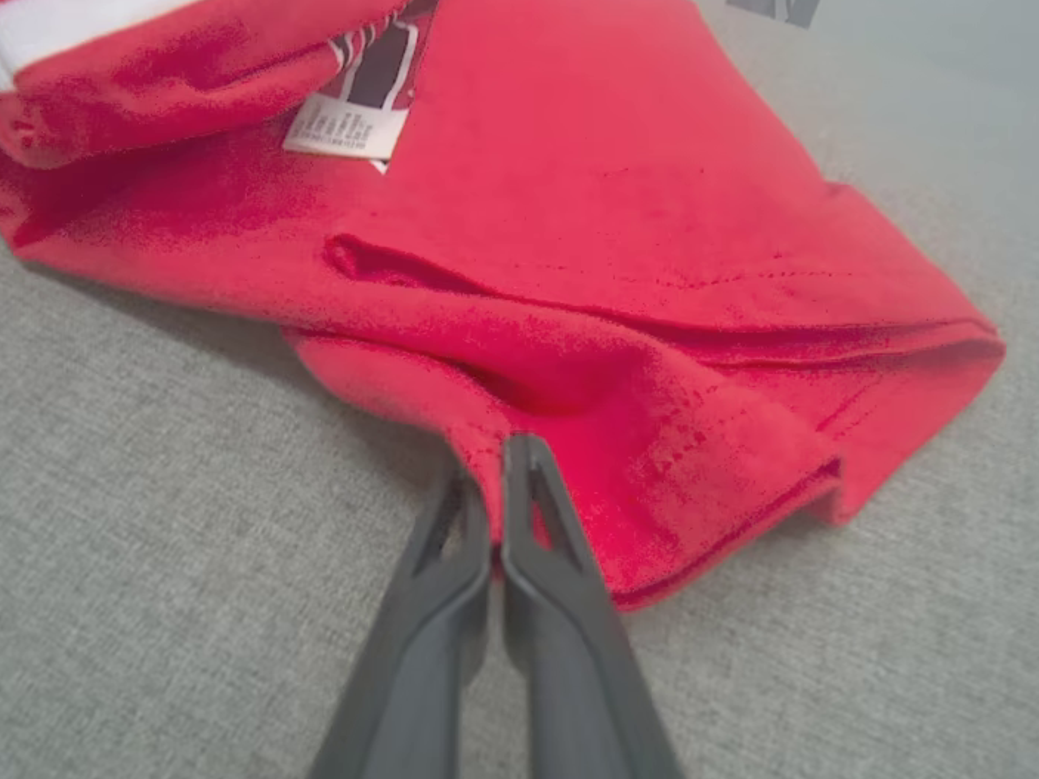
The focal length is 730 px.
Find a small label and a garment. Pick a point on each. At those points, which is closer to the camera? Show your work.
Small label: pixel (345, 129), depth ≈ 18.4 cm
Garment: pixel (600, 281), depth ≈ 15.2 cm
Depths: 15.2 < 18.4
Answer: garment
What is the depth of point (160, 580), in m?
0.13
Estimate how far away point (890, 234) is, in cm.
15.9
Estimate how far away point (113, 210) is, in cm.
16.9
